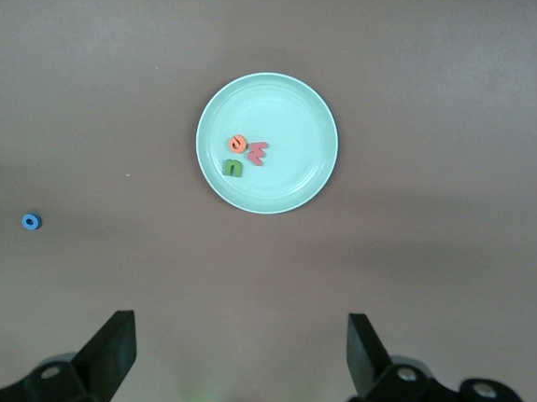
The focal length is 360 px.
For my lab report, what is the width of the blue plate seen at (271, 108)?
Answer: Roughly 198 mm
